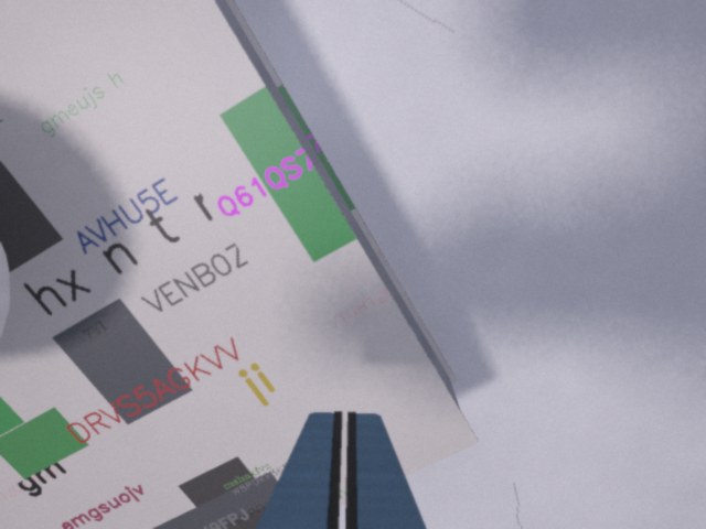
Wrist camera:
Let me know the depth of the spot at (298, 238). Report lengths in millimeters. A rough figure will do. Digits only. 110
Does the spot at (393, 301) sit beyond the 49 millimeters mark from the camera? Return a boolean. true
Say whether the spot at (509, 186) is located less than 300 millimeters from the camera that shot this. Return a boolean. true
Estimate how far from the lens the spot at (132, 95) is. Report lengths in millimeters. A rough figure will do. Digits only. 100
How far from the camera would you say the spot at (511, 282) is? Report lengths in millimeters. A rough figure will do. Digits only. 145
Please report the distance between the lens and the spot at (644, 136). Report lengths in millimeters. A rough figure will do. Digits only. 131
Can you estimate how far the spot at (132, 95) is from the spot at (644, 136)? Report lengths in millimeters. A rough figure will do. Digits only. 120
